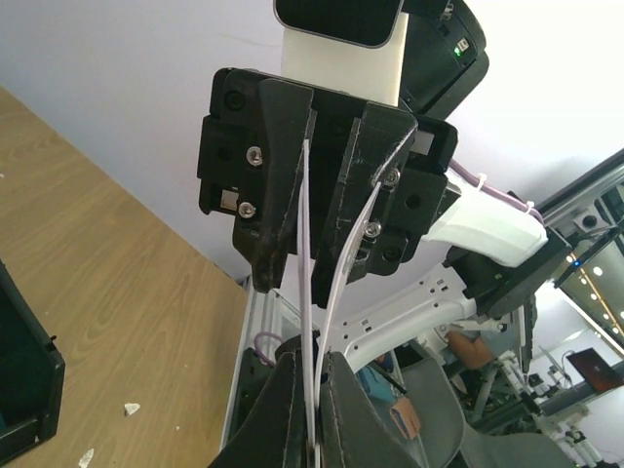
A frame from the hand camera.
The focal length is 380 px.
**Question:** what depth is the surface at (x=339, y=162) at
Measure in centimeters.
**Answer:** Depth: 14.8 cm.

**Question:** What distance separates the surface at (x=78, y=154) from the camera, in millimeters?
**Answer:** It's 598 mm away.

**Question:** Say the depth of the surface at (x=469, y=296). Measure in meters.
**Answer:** 0.445 m or so.

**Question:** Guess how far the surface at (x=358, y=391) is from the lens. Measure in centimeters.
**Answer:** It's 7.0 cm away.

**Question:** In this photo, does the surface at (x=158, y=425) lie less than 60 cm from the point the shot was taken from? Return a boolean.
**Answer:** true

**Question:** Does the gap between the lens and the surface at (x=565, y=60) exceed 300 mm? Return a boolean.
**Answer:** true

